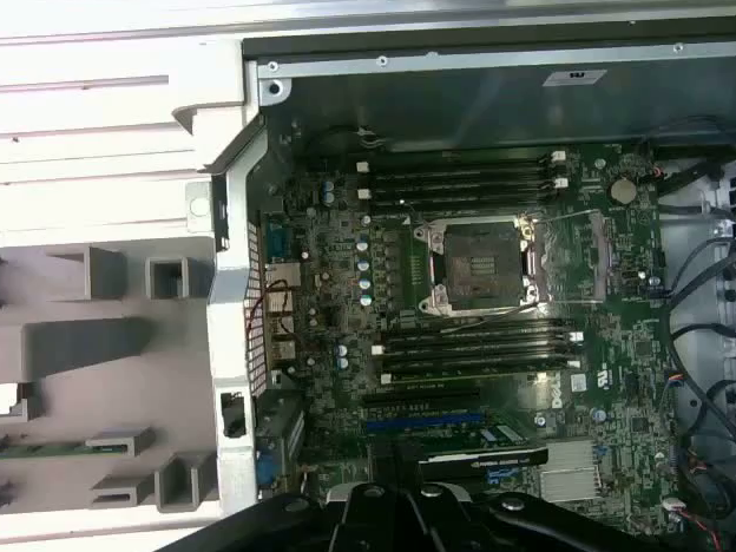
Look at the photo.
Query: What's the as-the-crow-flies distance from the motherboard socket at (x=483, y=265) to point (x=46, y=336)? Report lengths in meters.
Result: 0.285 meters.
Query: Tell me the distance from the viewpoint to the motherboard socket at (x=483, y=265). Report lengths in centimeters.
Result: 35.9 centimeters.
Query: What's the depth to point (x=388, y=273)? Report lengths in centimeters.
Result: 35.5 centimeters.
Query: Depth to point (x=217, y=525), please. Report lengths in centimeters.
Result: 9.5 centimeters.
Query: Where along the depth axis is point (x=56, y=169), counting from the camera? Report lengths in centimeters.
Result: 37.5 centimeters.
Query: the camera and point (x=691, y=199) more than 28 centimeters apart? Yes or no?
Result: Yes.
